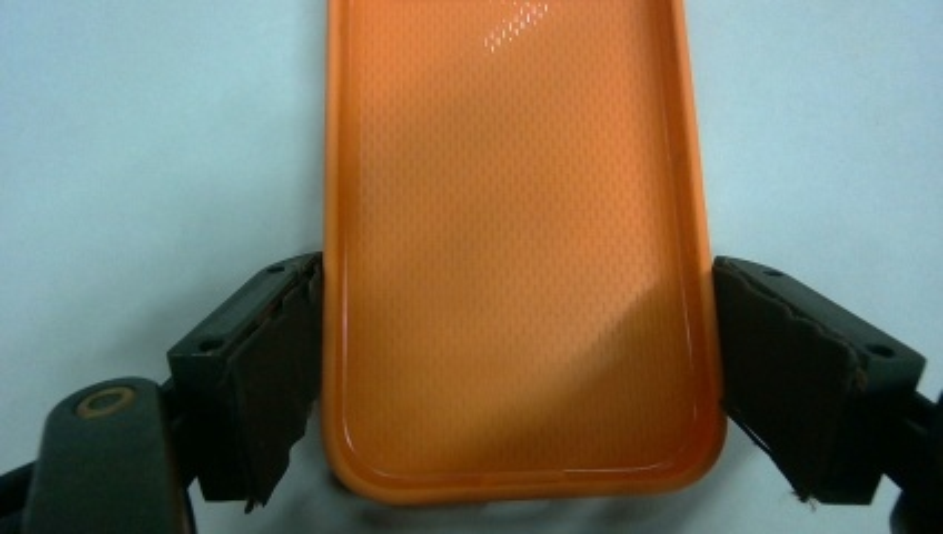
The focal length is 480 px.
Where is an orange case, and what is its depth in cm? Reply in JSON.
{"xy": [521, 368], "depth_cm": 8.8}
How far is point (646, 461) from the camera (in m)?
0.087
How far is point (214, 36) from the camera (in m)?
0.112
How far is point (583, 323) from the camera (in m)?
0.089
